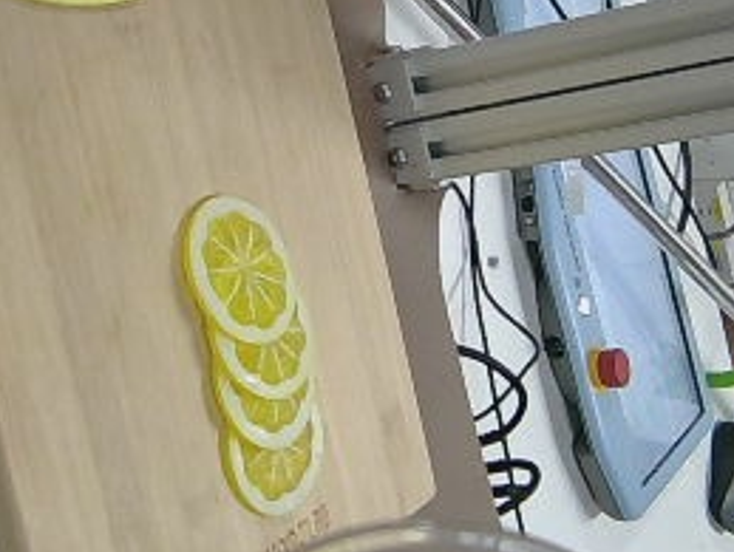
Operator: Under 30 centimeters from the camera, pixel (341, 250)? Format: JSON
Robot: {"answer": false}
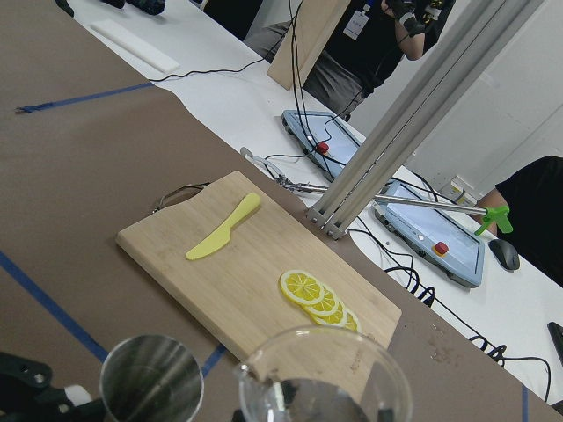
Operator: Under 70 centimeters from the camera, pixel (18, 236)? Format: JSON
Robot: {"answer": true}
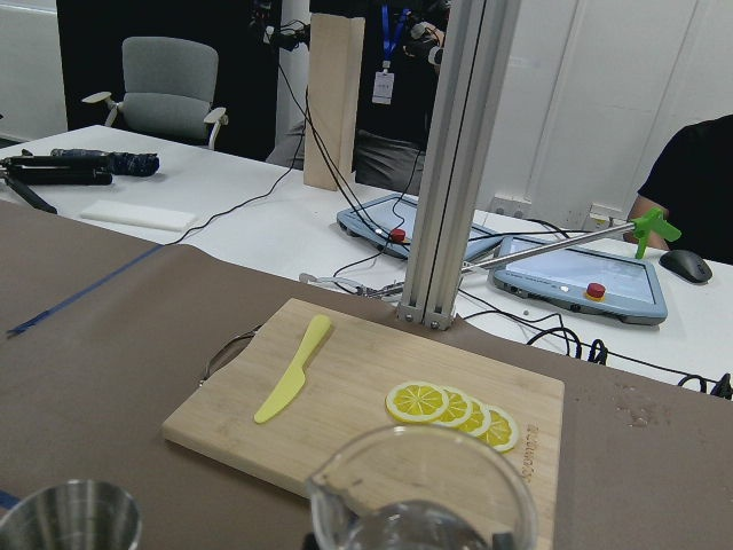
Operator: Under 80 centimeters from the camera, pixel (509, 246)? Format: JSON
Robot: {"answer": false}
